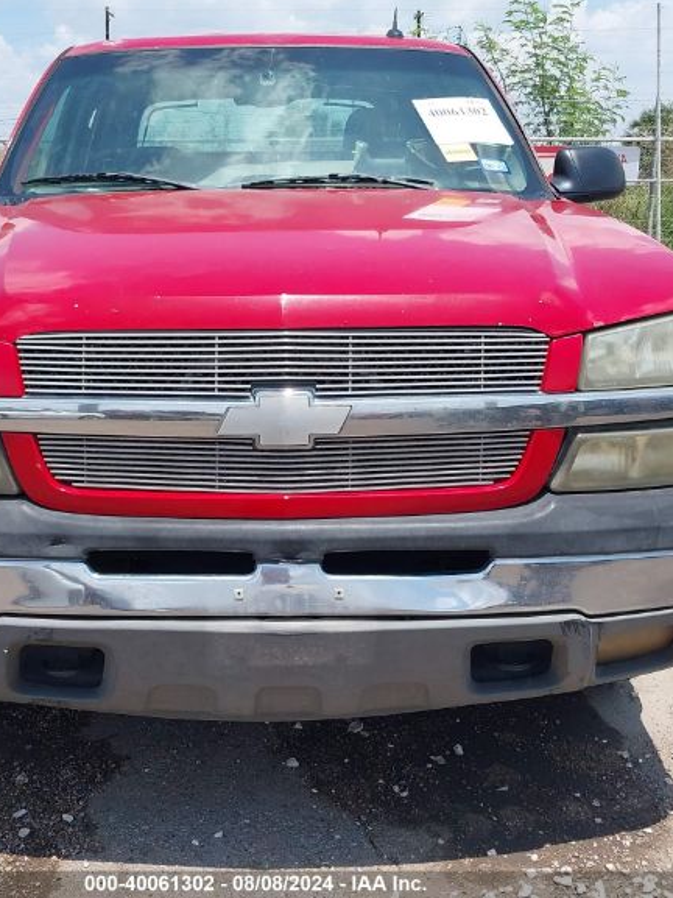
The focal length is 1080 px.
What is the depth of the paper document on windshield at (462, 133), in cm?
369.1
